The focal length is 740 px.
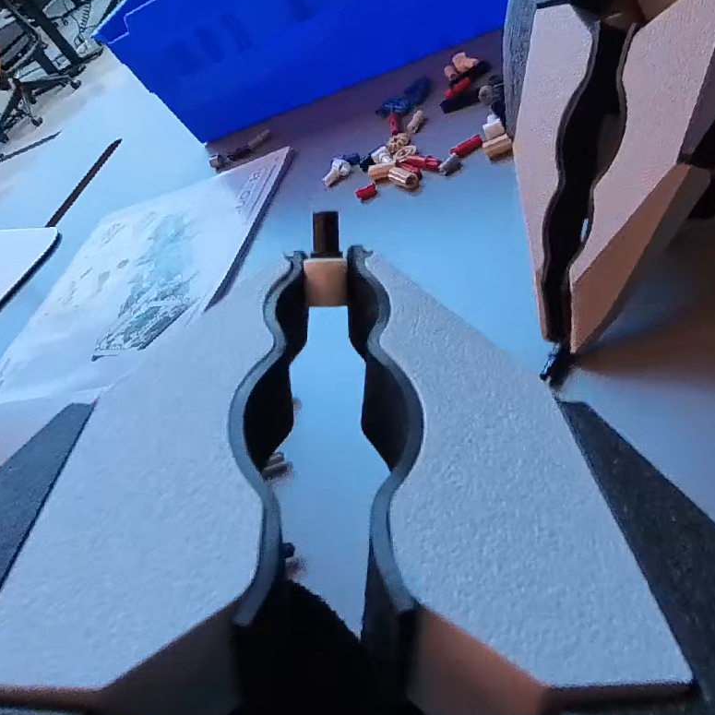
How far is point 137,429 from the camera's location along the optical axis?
0.091 meters

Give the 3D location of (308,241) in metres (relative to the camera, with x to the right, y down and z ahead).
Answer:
(-0.025, -0.058, 0.369)

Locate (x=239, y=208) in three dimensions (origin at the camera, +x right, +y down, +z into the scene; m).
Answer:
(-0.070, -0.087, 0.429)

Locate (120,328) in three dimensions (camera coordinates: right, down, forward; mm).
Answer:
(-129, -16, 398)

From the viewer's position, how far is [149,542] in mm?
77

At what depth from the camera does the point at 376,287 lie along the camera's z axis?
12.0cm

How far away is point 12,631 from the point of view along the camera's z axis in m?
0.068

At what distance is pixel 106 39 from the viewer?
1.576 feet

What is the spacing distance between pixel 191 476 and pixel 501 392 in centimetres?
4.2

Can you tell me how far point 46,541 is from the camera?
77 millimetres

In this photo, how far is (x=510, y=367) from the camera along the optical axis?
0.342ft

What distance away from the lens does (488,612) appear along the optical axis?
0.234ft

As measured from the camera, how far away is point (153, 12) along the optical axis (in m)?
0.450
